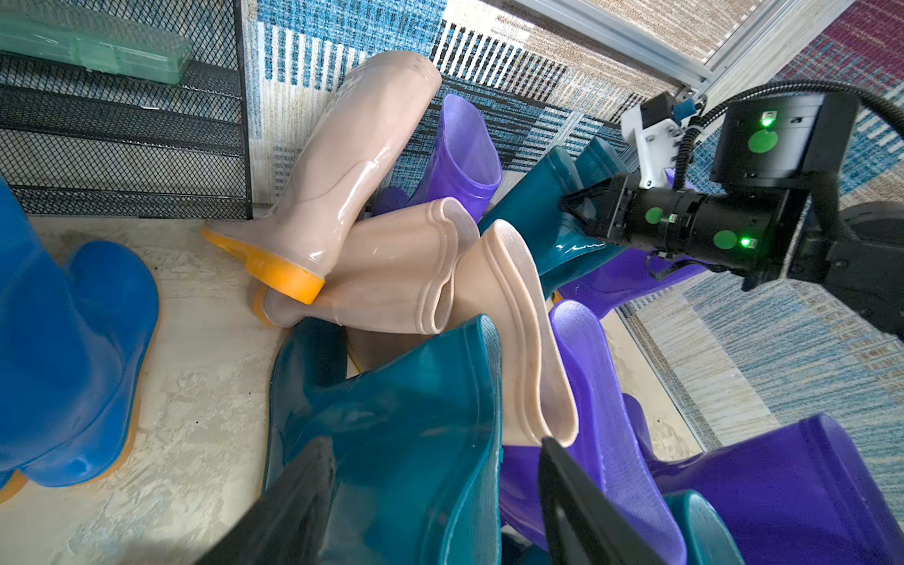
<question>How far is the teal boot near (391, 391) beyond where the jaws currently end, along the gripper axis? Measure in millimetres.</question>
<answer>131 millimetres</answer>
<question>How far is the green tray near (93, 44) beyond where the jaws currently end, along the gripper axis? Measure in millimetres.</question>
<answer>183 millimetres</answer>
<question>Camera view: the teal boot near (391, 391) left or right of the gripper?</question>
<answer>Left</answer>
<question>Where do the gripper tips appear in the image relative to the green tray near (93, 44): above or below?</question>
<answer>Below</answer>
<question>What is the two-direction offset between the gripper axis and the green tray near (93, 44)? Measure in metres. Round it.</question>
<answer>Left by 0.22 metres, up by 0.12 metres</answer>
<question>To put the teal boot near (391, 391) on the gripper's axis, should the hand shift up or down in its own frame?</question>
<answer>Down</answer>
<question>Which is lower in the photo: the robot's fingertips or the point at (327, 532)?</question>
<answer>The point at (327, 532)</answer>
